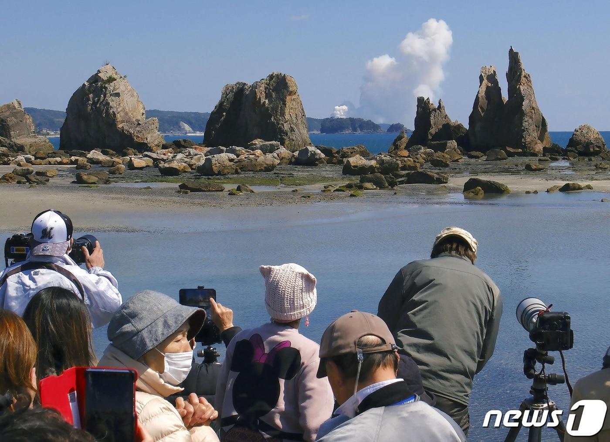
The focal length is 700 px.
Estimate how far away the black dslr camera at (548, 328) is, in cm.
358.0
